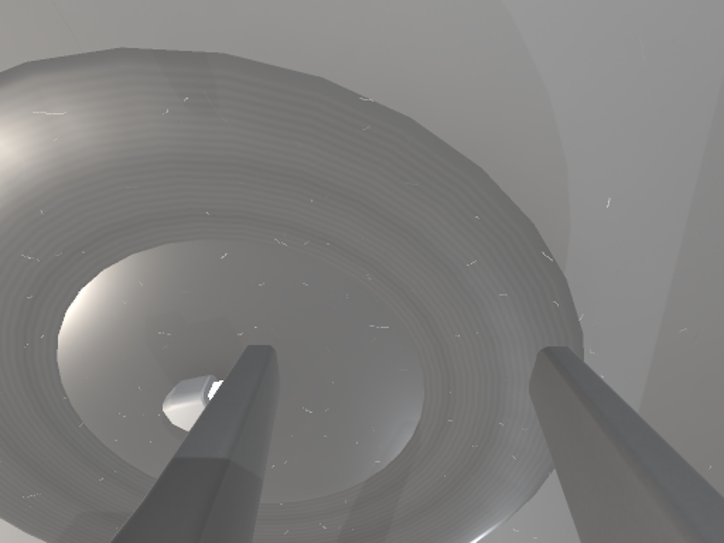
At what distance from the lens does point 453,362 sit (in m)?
0.15

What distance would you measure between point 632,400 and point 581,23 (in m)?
0.15

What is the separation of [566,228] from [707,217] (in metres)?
0.04

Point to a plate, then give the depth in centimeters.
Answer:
[286, 252], 12.8 centimeters

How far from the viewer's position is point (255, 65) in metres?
0.09

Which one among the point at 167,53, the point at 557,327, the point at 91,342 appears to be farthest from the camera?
the point at 91,342

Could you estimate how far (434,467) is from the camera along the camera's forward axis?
0.17 meters

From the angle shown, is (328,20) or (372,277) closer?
(328,20)

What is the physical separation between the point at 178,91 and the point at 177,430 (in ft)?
0.46

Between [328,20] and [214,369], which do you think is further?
[214,369]

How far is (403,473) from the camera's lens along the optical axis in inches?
7.10

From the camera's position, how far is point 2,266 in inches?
4.83

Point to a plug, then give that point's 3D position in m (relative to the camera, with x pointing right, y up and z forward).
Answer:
(190, 400), at (-0.062, -0.046, 0.143)

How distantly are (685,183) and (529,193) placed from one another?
0.153 feet

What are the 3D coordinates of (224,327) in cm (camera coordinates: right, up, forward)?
(-4.9, -2.0, 14.2)

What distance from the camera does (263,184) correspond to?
4.30 inches

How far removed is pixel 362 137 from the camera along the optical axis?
0.10 meters

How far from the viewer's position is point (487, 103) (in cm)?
11.0

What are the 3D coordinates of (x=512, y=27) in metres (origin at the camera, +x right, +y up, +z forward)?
(0.038, 0.062, 0.101)
